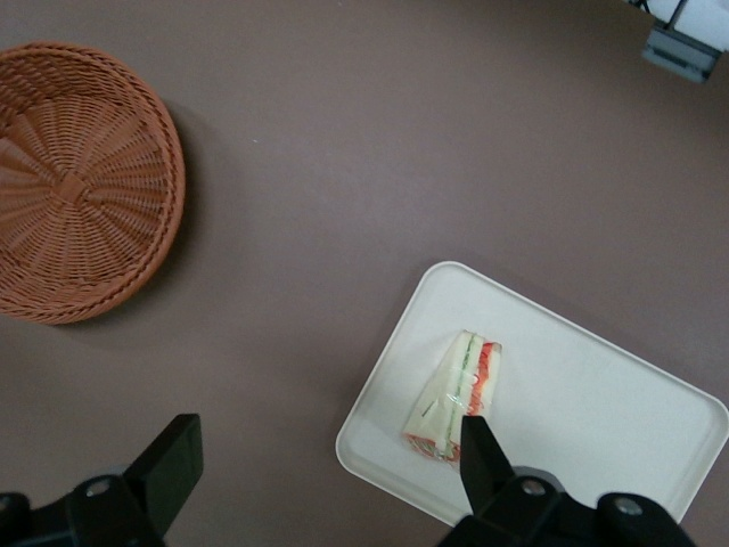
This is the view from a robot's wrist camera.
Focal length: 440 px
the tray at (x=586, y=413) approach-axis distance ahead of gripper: 12.0 in.
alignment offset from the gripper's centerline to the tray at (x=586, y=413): Right: 10.1 in, down: 5.9 in.
